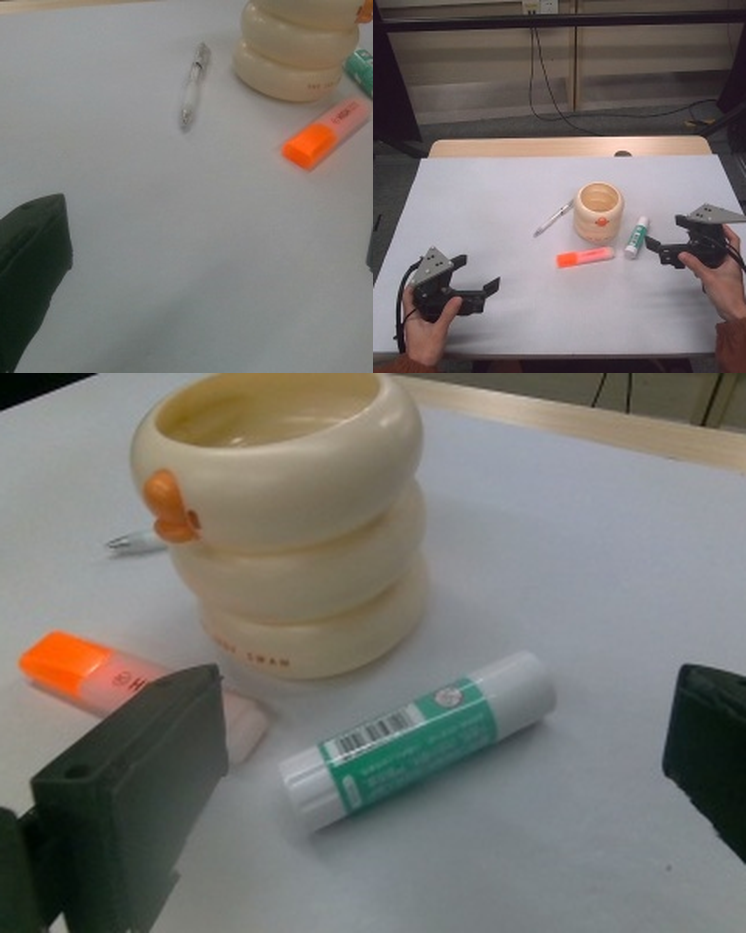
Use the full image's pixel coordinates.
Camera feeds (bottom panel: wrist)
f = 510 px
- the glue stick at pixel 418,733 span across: 2.3 cm.
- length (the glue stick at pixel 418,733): 9.5 cm.
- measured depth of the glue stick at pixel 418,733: 16.2 cm.
